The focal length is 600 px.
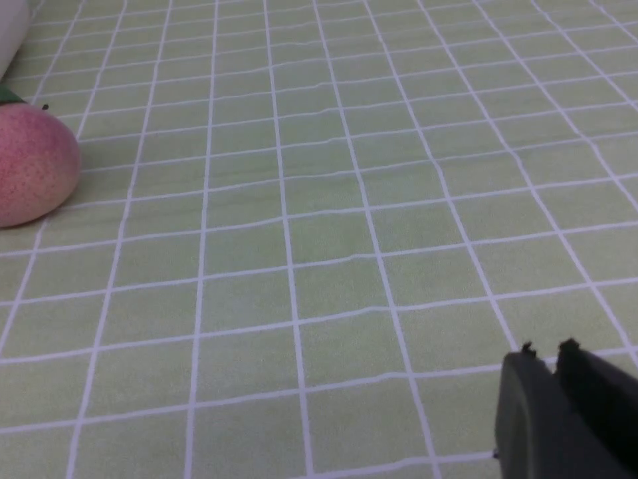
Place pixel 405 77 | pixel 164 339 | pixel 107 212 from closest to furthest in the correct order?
1. pixel 164 339
2. pixel 107 212
3. pixel 405 77

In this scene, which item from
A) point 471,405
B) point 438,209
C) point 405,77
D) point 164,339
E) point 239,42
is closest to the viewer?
point 471,405

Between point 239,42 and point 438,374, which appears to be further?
point 239,42

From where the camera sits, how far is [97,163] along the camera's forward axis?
1.329 ft

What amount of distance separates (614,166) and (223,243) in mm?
227

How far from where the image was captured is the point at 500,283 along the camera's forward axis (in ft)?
0.959

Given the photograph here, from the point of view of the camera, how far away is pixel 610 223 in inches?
12.47

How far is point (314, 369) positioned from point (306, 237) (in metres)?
0.088

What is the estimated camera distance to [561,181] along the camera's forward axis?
346 millimetres

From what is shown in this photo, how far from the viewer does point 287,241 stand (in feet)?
1.083

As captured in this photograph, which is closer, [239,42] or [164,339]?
[164,339]

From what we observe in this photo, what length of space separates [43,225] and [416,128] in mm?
242

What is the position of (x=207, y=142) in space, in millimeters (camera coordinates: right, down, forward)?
(-76, -67, 414)

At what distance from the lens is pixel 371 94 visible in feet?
1.445

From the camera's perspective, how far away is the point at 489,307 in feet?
0.925

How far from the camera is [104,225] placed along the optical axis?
0.354 m

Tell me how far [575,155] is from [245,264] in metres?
0.206

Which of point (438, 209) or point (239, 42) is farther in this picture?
point (239, 42)

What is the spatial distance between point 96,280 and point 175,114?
0.172m

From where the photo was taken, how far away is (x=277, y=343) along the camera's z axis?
0.909ft

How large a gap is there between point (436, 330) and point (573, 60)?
0.920 feet

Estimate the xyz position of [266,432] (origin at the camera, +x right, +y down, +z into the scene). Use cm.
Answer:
(-2.1, 7.8, 24.3)

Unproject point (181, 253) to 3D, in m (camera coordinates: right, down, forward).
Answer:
(-0.076, 0.008, 0.330)
